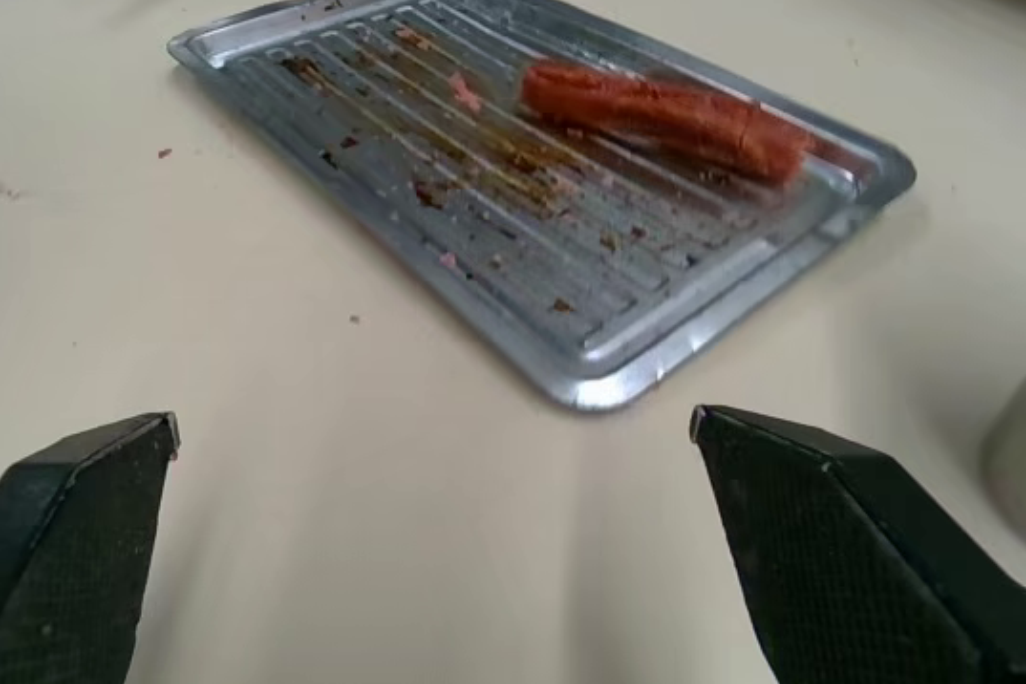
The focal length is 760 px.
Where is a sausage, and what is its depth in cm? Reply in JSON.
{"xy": [707, 125], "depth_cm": 23.3}
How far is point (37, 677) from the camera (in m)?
0.063
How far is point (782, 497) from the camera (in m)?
0.081
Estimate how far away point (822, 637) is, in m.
0.073
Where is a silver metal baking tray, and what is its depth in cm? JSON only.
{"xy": [600, 256], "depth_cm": 22.0}
